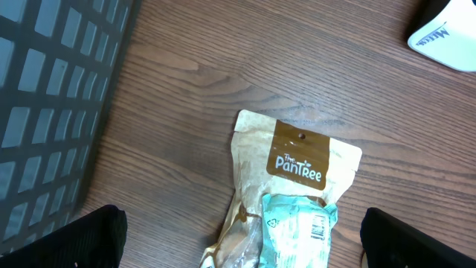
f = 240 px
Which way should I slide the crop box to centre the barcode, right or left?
Right
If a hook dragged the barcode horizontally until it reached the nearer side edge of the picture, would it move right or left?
Right
